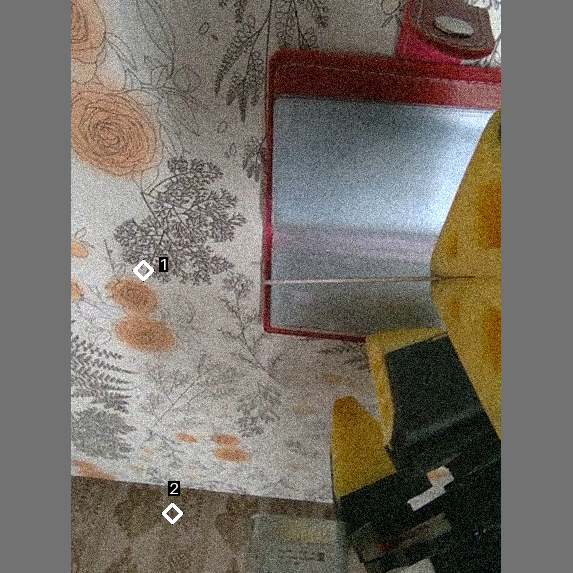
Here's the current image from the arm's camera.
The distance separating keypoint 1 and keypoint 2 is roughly 49.8 cm.
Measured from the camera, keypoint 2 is 59.9 cm away.
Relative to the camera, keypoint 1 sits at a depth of 23.2 cm.
